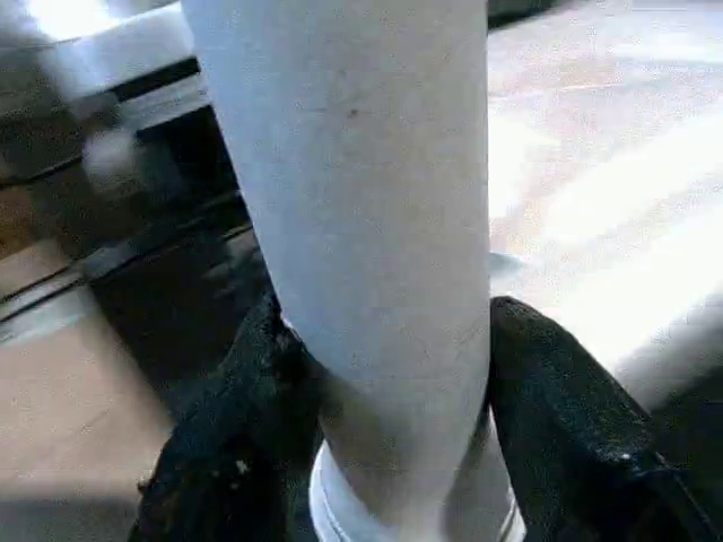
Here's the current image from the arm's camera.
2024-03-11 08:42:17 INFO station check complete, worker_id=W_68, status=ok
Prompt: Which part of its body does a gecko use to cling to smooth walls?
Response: A gecko clings to smooth walls with its toe pads.

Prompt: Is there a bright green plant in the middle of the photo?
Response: No, there is no green plant in the middle of the photo.

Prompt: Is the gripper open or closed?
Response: Partly open, around a pale cylinder

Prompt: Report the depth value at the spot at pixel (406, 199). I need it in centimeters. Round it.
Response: Looks like 6cm.

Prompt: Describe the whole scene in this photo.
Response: A pale, smooth cylindrical object fills the middle of the view, with a dark gripper finger on either side of its lower part. The background is blurred, with dark and tan areas on the left and a bright, whitish area on the right.

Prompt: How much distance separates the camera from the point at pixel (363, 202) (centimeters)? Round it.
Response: Approximately 6cm.

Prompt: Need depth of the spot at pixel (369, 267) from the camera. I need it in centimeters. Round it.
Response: The camera is 7cm from the spot at pixel (369, 267).

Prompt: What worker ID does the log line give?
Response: W_68

